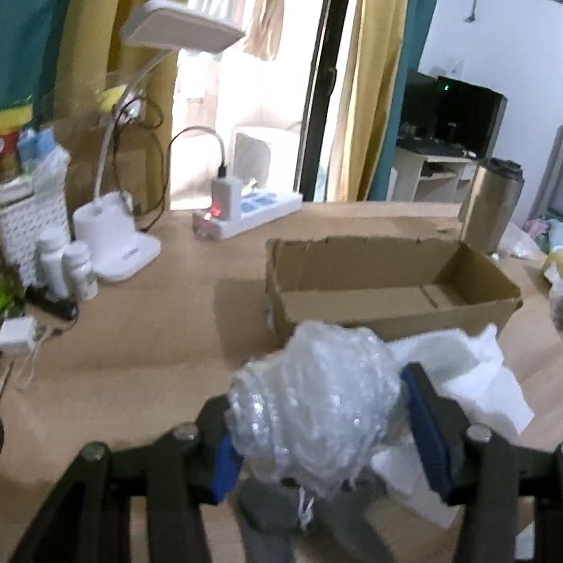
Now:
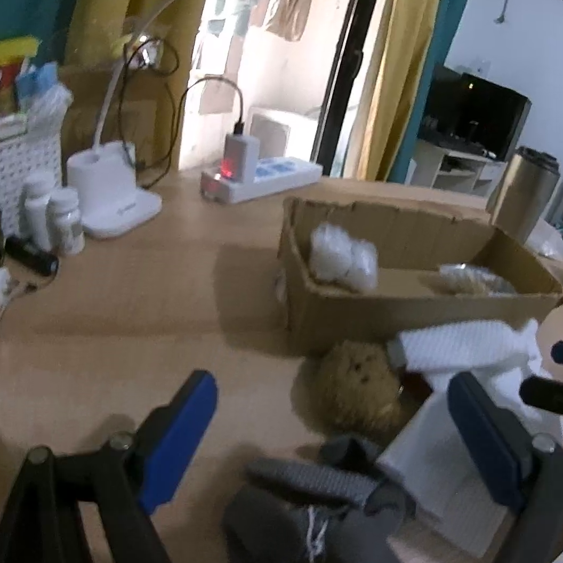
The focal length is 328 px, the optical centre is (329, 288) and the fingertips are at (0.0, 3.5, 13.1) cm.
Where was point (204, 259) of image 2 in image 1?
[204, 294]
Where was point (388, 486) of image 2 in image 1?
[362, 471]
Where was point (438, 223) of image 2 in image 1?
[403, 246]
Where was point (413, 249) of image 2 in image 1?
[382, 271]
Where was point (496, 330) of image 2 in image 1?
[451, 339]
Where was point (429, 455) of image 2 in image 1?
[396, 445]
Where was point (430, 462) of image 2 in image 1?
[397, 451]
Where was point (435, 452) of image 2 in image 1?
[401, 443]
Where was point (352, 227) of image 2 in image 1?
[327, 259]
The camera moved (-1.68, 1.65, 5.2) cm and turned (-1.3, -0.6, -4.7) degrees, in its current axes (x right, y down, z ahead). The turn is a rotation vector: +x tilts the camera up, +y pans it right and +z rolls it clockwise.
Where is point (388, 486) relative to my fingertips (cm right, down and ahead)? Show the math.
In image 1: (362, 471)
Lens distortion: too large to triangulate
Depth ≈ 14.3 cm
Right of the camera ≈ 3.0 cm
Down from the camera ≈ 10.1 cm
From the fingertips = (right, down, depth) - fingertips = (3.0, 10.1, 14.3) - (0.0, 3.5, 13.1) = (3.0, 6.6, 1.2) cm
Would the fingertips close on that exact spot? no
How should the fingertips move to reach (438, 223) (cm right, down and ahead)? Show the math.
In image 1: (403, 246)
Lens distortion: too large to triangulate
Depth ≈ 32.7 cm
Right of the camera ≈ 11.5 cm
Down from the camera ≈ -6.8 cm
From the fingertips = (right, down, depth) - fingertips = (11.5, -6.8, 32.7) - (0.0, 3.5, 13.1) = (11.5, -10.3, 19.6) cm
Would the fingertips close on that exact spot? no
